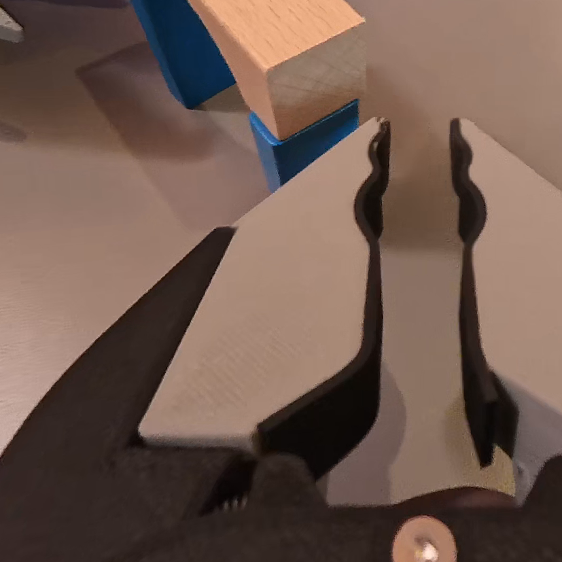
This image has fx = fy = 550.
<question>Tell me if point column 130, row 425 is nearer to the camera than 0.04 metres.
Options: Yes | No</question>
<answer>No</answer>
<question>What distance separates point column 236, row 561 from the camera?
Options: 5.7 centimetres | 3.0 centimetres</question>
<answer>5.7 centimetres</answer>
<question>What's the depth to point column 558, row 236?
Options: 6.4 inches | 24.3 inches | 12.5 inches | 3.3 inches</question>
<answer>3.3 inches</answer>
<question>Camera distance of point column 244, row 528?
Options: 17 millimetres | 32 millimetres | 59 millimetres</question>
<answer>59 millimetres</answer>
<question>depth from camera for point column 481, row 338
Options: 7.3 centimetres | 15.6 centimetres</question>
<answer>7.3 centimetres</answer>
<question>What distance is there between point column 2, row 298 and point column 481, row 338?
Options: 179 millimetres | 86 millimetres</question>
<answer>179 millimetres</answer>
